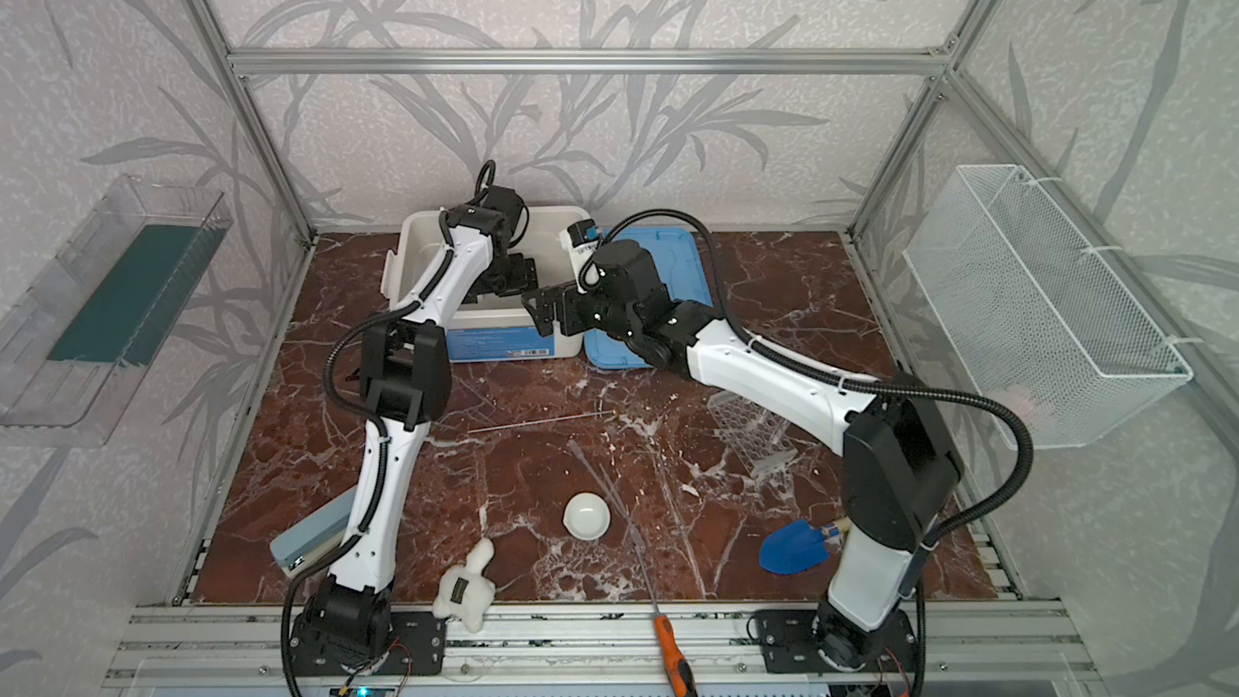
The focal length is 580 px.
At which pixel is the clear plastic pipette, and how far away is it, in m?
(572, 445), 0.931 m
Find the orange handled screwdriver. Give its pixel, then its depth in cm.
(683, 683), 70.2 cm
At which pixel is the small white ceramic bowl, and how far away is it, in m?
(586, 517), 0.847 m
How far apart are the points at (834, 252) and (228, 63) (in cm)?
118.7
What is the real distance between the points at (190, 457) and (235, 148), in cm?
52.5
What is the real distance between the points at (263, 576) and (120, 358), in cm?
39.7
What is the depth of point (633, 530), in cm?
84.7
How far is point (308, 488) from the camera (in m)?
0.89
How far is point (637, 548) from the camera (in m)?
0.83
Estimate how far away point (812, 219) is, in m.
1.28
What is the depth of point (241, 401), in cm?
103.9
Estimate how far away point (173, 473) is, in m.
0.86
